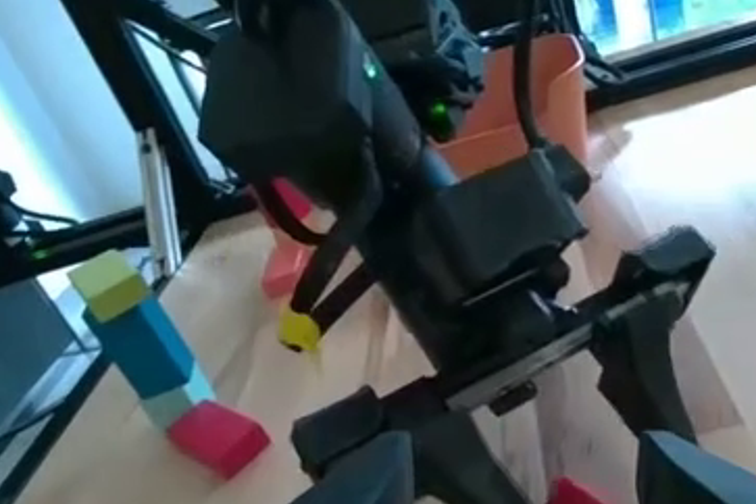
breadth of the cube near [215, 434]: 3.2 cm
